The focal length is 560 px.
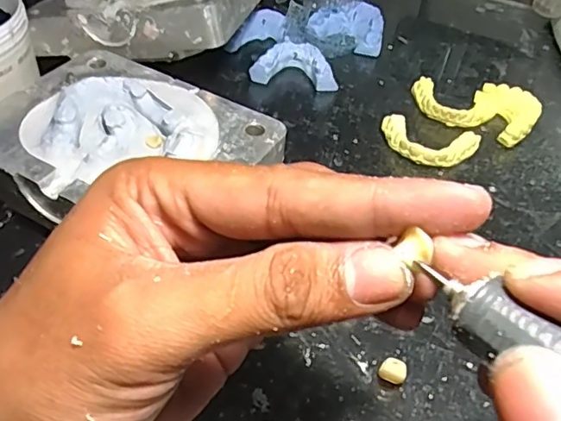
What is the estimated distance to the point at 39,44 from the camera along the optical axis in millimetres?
360

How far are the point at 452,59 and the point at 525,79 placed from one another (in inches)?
2.22

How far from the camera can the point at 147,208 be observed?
0.15m

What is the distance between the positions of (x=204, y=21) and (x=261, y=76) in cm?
7.1

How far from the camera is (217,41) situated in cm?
33.9

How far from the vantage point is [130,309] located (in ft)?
0.41

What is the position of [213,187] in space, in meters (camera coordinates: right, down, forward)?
(-0.017, -0.006, 0.145)

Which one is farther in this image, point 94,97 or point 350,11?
point 350,11

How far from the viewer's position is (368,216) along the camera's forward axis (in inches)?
5.21

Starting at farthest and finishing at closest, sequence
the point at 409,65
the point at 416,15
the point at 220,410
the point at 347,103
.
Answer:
the point at 416,15
the point at 409,65
the point at 347,103
the point at 220,410

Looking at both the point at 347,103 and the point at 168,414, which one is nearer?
the point at 168,414

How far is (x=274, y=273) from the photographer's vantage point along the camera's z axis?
0.13 m

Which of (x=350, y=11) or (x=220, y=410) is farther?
(x=350, y=11)

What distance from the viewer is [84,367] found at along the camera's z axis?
0.12m

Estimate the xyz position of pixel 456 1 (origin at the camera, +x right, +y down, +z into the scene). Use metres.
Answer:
(0.162, -0.193, 0.514)

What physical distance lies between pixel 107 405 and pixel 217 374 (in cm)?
5.7

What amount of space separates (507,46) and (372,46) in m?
0.12

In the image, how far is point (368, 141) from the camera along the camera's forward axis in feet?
1.18

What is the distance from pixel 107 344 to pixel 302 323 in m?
0.04

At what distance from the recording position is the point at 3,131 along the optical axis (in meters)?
0.28

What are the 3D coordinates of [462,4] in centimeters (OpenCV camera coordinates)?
(16.5, -18.7, 50.8)

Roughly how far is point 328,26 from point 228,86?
0.347 feet

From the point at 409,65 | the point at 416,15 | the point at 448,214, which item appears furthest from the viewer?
the point at 416,15
